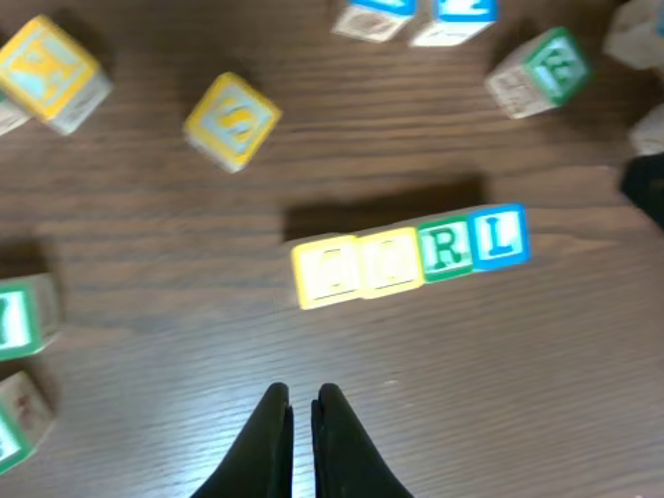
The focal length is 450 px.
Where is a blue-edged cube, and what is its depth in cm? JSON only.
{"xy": [441, 25], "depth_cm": 21.6}
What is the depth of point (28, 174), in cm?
20.5
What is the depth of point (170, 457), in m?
0.23
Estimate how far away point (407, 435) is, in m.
0.26
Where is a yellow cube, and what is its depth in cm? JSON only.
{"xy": [233, 119], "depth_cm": 19.4}
